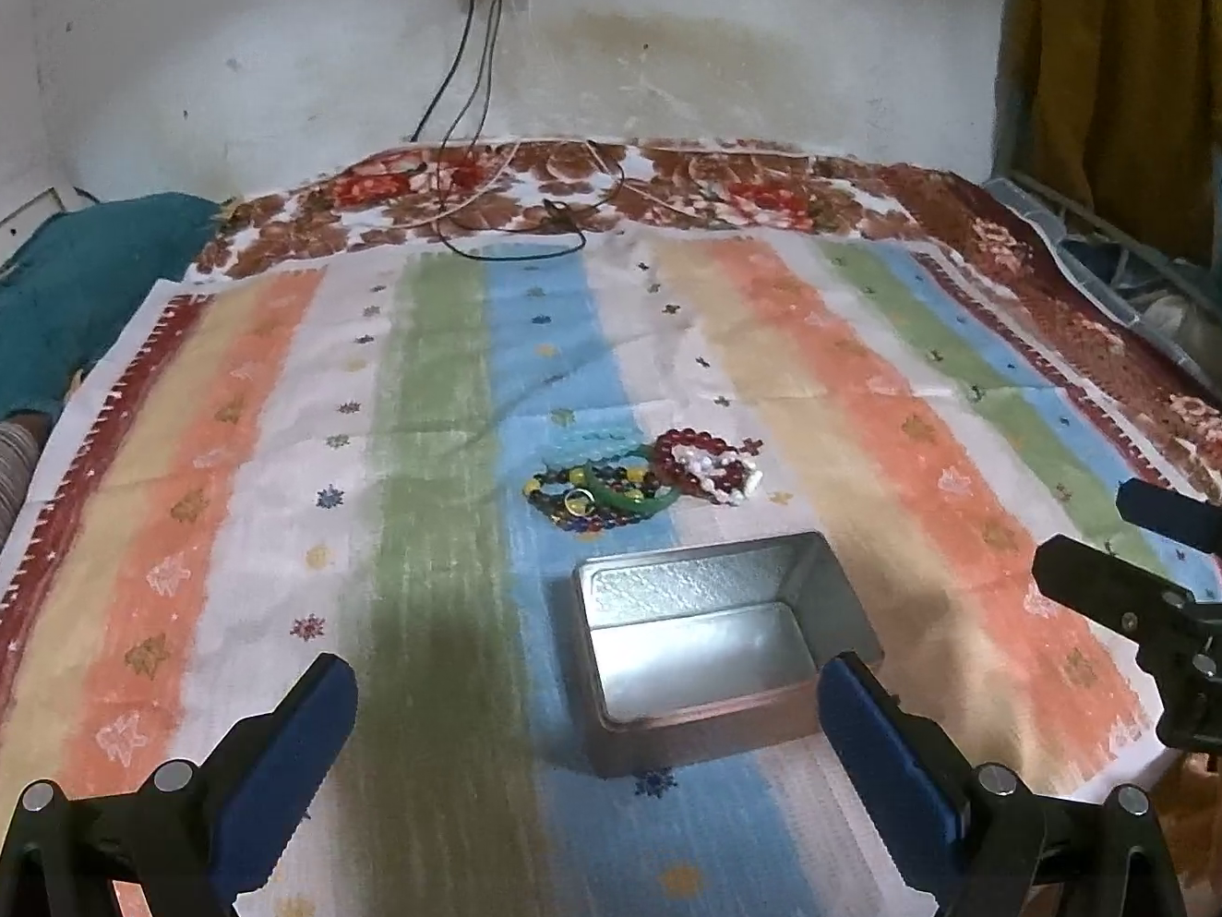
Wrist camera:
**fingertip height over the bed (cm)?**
16.7 centimetres

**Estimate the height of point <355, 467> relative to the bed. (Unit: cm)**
0.0 centimetres

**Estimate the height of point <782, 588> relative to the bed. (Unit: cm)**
1.7 centimetres

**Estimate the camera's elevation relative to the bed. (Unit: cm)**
28.6 centimetres

